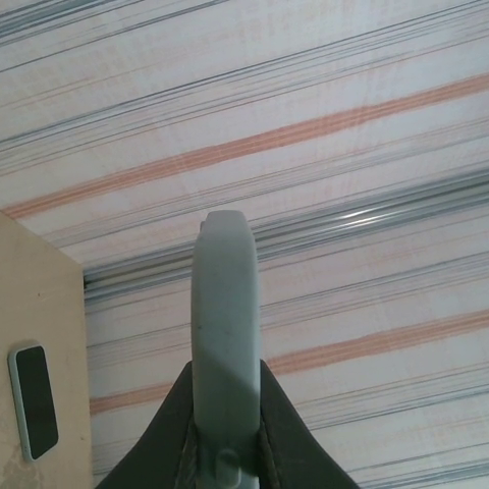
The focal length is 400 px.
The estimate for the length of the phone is 6 inches.
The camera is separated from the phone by 22 inches.
